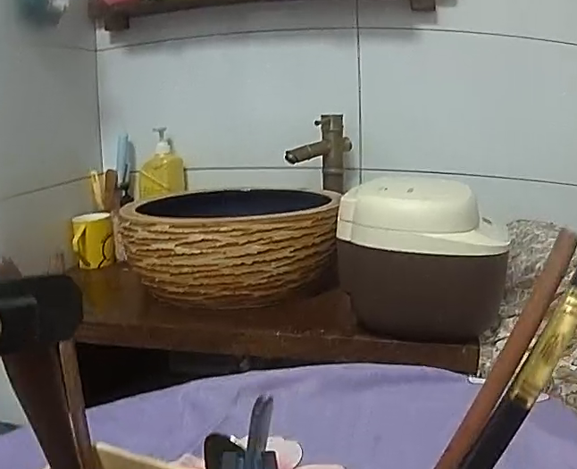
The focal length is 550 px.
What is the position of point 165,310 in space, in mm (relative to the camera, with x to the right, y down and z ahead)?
(-190, 115, 828)

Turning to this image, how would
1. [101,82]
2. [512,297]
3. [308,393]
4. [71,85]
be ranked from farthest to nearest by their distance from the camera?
[101,82]
[71,85]
[512,297]
[308,393]

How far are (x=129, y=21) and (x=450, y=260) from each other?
92.5cm

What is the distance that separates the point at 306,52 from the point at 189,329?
0.653m

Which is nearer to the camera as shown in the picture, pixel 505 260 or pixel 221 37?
pixel 505 260

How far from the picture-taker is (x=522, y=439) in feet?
1.400

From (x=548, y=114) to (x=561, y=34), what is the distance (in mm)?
179

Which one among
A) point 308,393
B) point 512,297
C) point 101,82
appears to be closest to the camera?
point 308,393

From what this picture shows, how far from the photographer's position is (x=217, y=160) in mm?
1193

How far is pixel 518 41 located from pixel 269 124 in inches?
22.00

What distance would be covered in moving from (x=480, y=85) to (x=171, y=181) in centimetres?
67.9

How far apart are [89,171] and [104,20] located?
357 millimetres

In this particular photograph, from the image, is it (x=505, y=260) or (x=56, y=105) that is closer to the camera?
(x=505, y=260)

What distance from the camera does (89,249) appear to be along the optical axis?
108.1cm

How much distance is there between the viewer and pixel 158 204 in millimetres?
1005

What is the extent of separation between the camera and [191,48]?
115.4 cm

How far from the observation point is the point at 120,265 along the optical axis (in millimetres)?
1083

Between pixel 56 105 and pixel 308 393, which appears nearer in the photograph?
pixel 308 393

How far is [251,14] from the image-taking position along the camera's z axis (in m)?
1.115

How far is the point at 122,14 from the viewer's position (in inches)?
44.20

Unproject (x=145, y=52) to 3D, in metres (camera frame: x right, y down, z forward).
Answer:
(-0.313, -0.423, 1.172)

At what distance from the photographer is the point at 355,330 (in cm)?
73.1

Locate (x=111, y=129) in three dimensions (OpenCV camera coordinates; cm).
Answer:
(-40.6, -25.4, 122.4)
